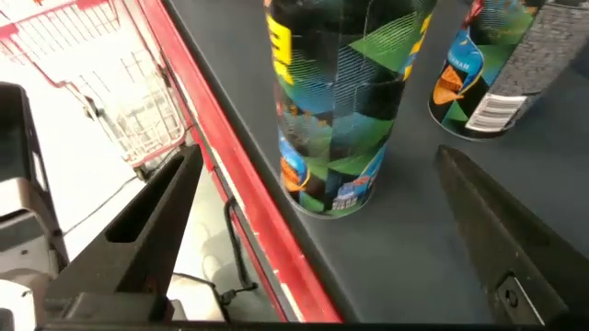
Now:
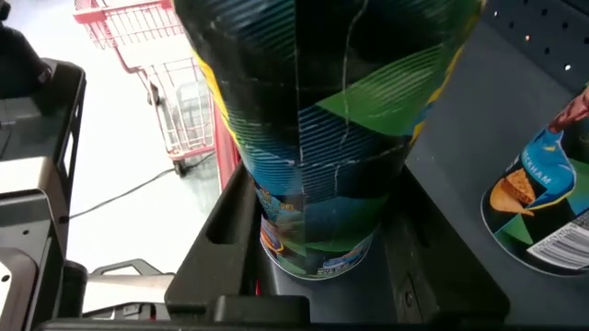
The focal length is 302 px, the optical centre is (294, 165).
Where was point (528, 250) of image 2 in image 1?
[466, 126]
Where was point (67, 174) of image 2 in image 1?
[44, 188]
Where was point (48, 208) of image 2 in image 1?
[38, 224]
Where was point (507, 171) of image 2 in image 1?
[441, 73]
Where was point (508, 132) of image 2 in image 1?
[436, 49]
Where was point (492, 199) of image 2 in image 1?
[435, 97]
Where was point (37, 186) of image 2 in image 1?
[21, 206]
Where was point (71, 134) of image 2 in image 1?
[33, 152]
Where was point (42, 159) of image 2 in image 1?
[16, 180]
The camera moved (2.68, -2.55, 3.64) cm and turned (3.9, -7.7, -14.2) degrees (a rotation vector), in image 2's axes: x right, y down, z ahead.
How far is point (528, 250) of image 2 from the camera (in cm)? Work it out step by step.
Match in image 1: (466, 126)
Lens distortion: small
With the camera's turn undone = (466, 126) rotated by (-3.9, 7.7, 14.2) degrees = (526, 196)
Shift in y = 196 − 250 = -54 px
Pixels from centre = 196 − 165 = 31 px
Depth = (focal length × move down − pixels from centre × move ahead) / shift = (302 × (-2.55) − 31 × 3.64) / (-54) = (-770.1 − 112.84) / (-54) = -882.94 / (-54) = 16.4 cm
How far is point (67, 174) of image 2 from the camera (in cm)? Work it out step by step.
Match in image 1: (44, 188)
Lens distortion: small
With the camera's turn undone = (44, 188) rotated by (-3.9, 7.7, 14.2) degrees = (105, 154)
Shift in x = 105 − 67 = 38 px
Pixels from centre = 105 − 294 = -189 px
Depth = (focal length × move right − pixels from centre × move ahead) / shift = (302 × 2.68 − (-189) × 3.64) / 38 = (809.36 − (-687.96)) / 38 = 1497.32 / 38 = 39.4 cm
